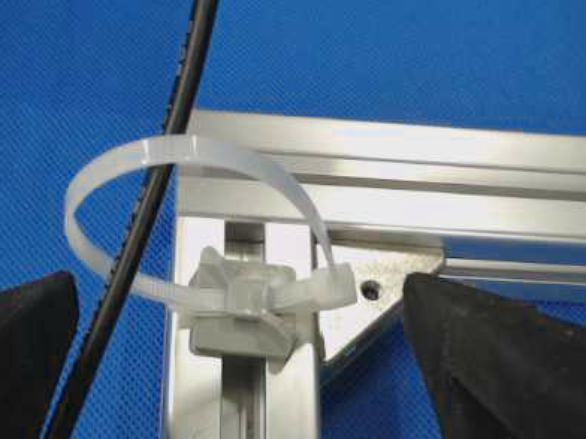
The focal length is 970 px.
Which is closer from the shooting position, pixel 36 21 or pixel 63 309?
pixel 63 309

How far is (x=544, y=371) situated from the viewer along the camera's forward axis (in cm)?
10.7

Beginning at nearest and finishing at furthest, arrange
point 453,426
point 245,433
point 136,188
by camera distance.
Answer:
point 453,426 → point 245,433 → point 136,188

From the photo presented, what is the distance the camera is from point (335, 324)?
0.198 metres

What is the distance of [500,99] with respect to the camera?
0.909 feet

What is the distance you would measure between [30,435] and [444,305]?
0.202 ft

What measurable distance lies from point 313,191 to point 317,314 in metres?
0.030

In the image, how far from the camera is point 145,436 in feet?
0.684

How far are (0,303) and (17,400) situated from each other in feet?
0.045

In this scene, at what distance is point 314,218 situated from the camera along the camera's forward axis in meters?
0.165

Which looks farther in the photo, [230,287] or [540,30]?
[540,30]

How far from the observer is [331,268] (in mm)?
179

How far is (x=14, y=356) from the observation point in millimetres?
127

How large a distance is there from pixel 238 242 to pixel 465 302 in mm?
81

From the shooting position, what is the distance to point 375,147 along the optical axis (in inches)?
8.66

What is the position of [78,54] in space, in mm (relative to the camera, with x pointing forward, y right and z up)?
(267, -59, 45)

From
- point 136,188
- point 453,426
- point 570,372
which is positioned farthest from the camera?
point 136,188

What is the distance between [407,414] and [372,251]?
39 mm

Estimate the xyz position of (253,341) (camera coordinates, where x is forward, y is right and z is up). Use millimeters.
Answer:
(184, -8, -23)

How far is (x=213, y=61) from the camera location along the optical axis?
27.1 centimetres

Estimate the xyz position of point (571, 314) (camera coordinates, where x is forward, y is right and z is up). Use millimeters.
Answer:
(240, 68, -23)

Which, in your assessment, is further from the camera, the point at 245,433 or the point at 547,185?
the point at 547,185

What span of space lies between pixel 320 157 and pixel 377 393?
55 millimetres
